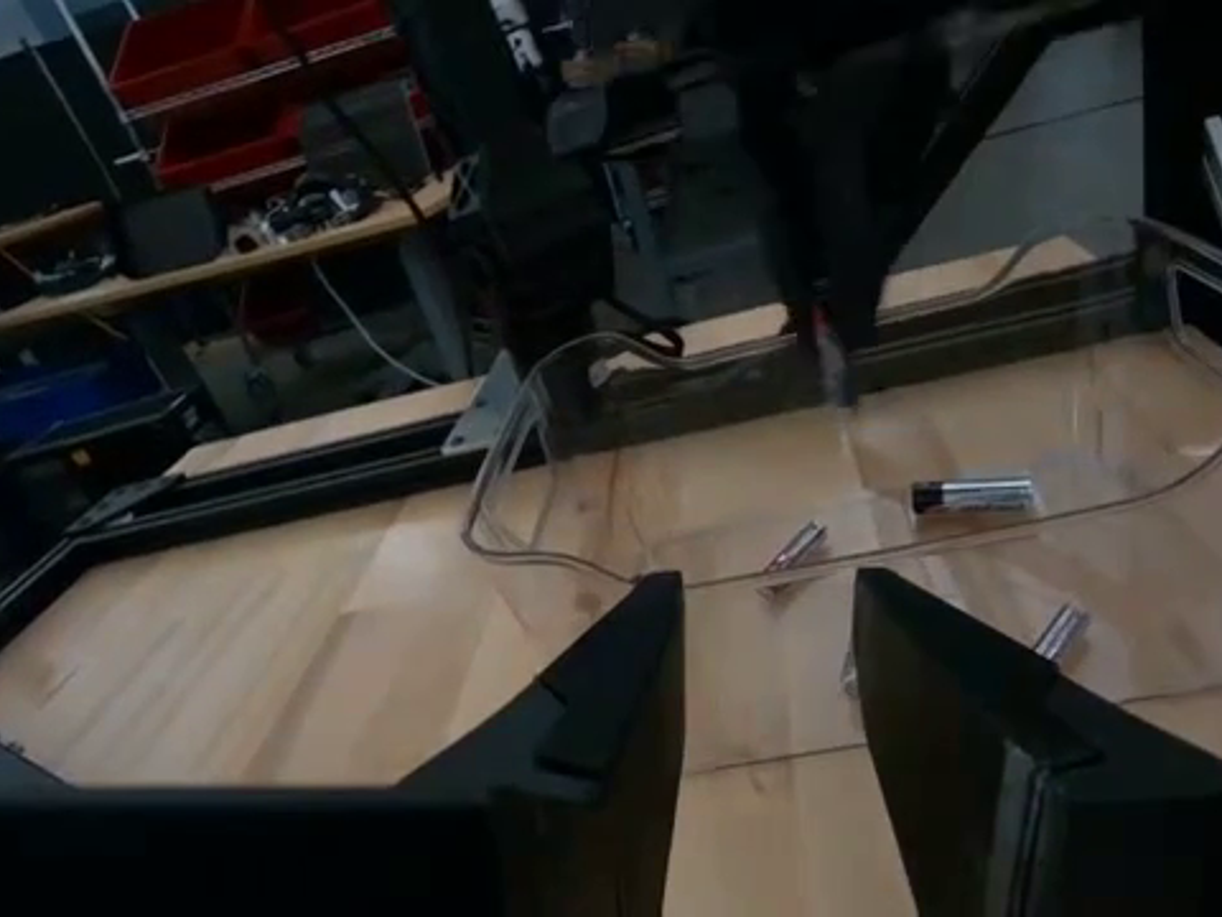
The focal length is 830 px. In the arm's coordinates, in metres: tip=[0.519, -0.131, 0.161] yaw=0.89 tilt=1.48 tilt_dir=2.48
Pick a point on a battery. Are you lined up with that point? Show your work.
Battery: at (971, 495)
Spot straight below the gripper: below the picture
Offset right in the picture ~ 0.089 m
Offset up in the picture ~ 0.222 m
Picture right, in the arm's axes = (cos(yaw), sin(yaw)) = (cos(0.89), sin(0.89)) = (0.629, 0.777)
Picture up, in the arm's axes = (-sin(yaw), cos(yaw)) = (-0.777, 0.629)
Move = offset right * picture right + offset up * picture up = 0.089 * (0.629, 0.777) + 0.222 * (-0.777, 0.629) = (-0.117, 0.209) m
Target = tip + move = (0.519, -0.131) + (-0.117, 0.209) = (0.402, 0.078) m
Distance to move = sqrt((-0.117)**2 + 0.209**2) = 0.240 m
Lined up (within 0.02 m)? 0.240 >= 0.02, so no
